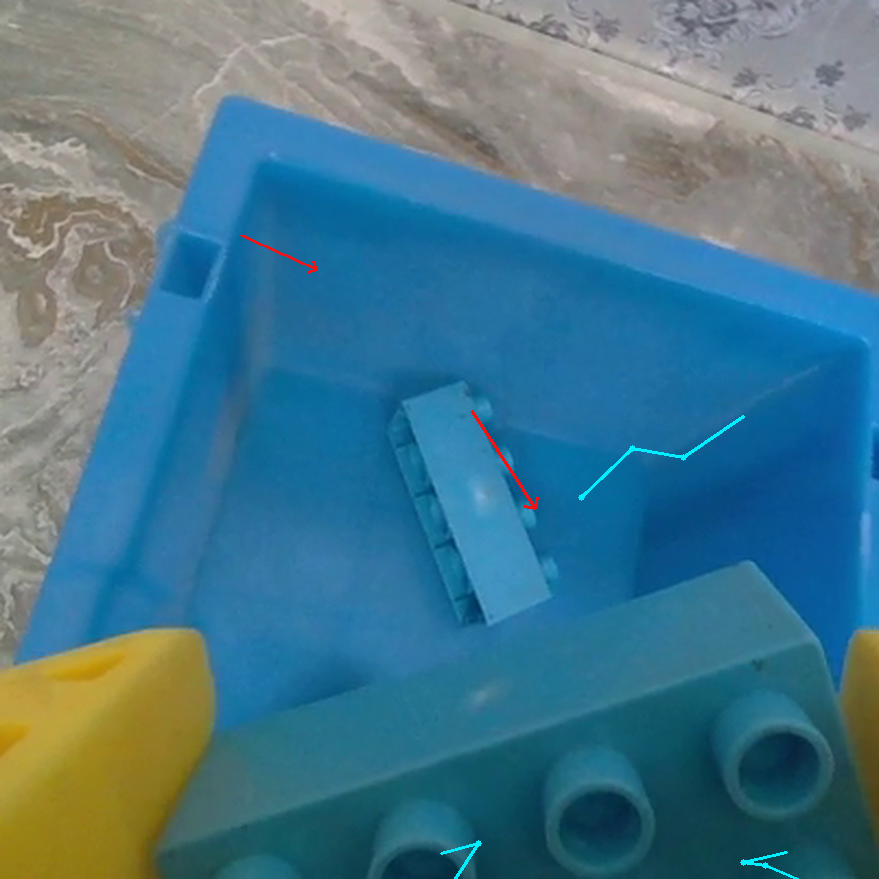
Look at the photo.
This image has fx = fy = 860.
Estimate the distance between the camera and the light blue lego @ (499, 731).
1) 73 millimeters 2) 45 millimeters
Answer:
1)
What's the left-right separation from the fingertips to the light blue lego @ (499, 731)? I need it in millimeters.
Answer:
Left 2 millimeters
